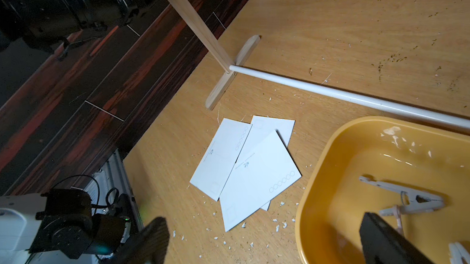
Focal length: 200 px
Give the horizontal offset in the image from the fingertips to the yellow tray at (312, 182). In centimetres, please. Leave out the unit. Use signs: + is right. 5.4
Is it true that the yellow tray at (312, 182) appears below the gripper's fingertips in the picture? no
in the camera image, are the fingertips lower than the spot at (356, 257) no
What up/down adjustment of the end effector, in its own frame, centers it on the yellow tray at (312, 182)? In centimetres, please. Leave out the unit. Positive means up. -7.4
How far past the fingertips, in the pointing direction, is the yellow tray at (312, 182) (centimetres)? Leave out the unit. 10.2
